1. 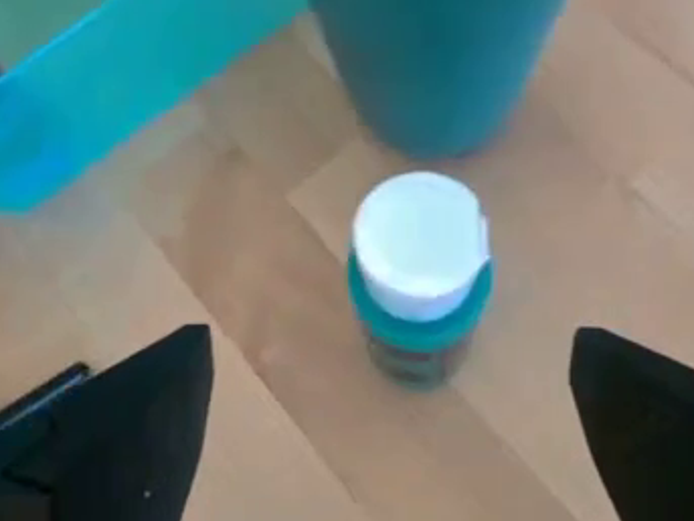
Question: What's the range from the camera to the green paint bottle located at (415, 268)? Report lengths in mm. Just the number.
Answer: 129

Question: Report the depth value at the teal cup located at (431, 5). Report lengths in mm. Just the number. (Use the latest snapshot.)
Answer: 144

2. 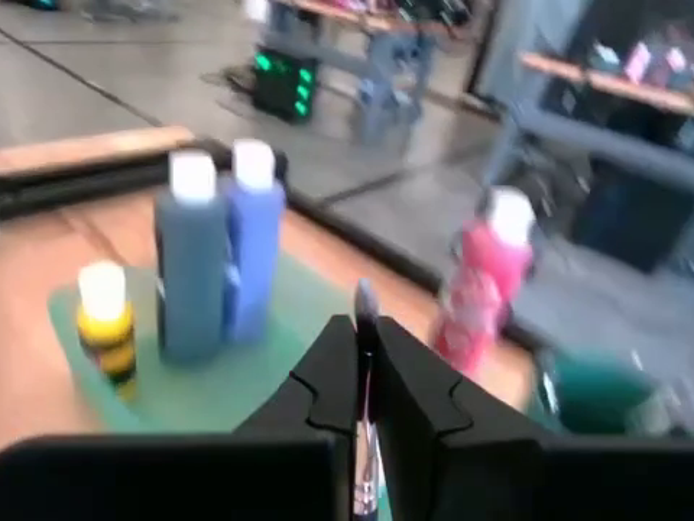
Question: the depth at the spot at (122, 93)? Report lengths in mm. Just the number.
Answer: 3342

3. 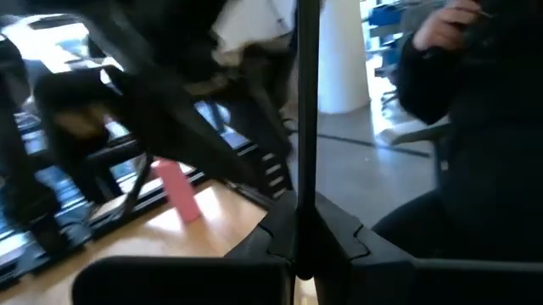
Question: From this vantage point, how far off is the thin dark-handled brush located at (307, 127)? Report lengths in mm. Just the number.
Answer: 84

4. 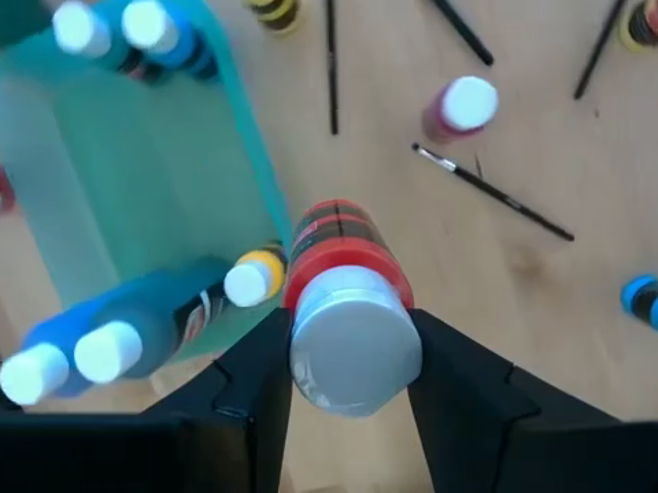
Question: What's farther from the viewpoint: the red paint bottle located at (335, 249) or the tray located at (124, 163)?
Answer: tray

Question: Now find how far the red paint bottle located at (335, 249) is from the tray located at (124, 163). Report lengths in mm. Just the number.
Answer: 322

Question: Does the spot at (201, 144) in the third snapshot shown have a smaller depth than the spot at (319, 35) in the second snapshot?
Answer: Yes.

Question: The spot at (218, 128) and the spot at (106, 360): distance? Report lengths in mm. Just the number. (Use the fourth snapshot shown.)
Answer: 209

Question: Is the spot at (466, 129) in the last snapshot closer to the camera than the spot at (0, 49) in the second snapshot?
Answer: Yes.

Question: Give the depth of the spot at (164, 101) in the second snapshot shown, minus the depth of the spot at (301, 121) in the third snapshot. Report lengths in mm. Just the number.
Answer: 3277

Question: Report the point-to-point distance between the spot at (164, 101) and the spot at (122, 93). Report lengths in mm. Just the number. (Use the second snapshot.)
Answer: 314

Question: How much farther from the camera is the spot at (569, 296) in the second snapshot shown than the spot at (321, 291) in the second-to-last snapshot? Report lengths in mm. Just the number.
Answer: 2150

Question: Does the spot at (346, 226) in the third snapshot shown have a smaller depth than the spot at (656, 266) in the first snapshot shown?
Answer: Yes.

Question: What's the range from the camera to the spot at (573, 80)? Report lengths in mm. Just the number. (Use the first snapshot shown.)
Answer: 246

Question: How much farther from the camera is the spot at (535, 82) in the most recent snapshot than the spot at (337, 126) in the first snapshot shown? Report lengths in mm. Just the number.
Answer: 79

